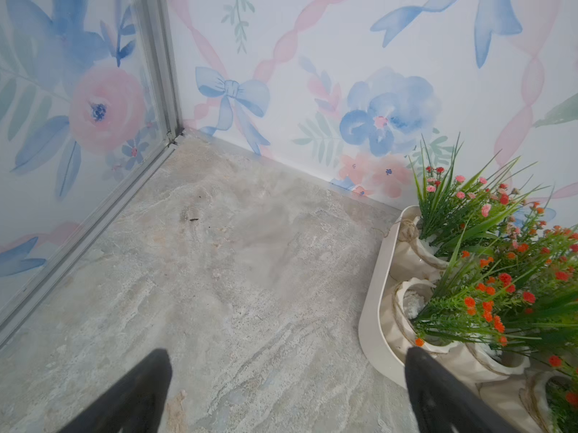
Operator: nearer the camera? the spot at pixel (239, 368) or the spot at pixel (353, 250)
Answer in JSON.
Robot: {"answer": "spot at pixel (239, 368)"}
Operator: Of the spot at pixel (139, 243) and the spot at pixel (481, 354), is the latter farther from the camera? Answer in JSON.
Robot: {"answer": false}
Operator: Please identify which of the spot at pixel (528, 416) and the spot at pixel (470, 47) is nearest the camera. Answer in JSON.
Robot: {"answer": "spot at pixel (528, 416)"}
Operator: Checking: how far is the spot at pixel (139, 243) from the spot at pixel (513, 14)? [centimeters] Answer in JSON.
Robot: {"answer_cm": 55.3}
